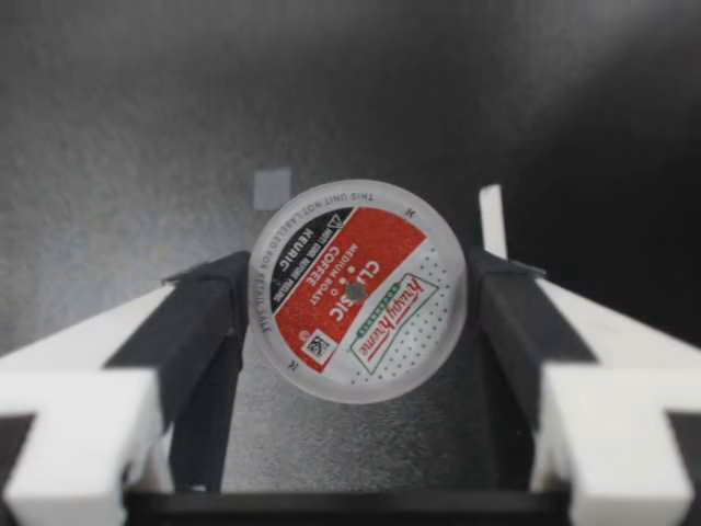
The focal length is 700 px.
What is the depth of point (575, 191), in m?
0.320
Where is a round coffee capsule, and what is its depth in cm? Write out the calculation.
Position in the image: (358, 273)
Opposite edges: (357, 180), (357, 402)
Apparent size = 402 − 180 = 222 px
Actual size ≈ 3.8 cm
Depth = focal length × actual size ÷ apparent size = 700 × 3.8 ÷ 222 = 12.0 cm
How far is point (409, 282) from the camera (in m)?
0.119
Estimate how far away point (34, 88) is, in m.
0.393
